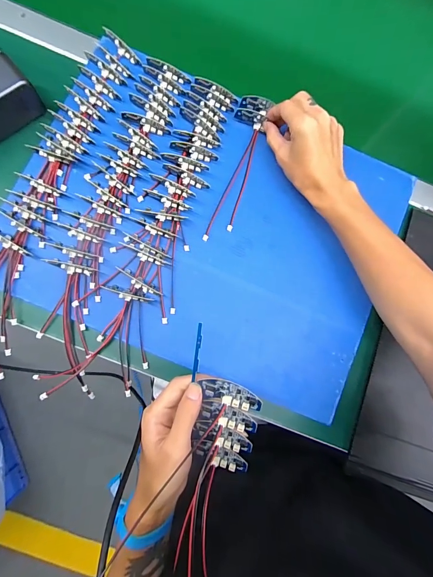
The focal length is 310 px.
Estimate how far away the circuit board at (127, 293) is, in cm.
36.8
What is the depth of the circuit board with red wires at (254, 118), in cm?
40.8
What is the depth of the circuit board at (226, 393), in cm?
28.9
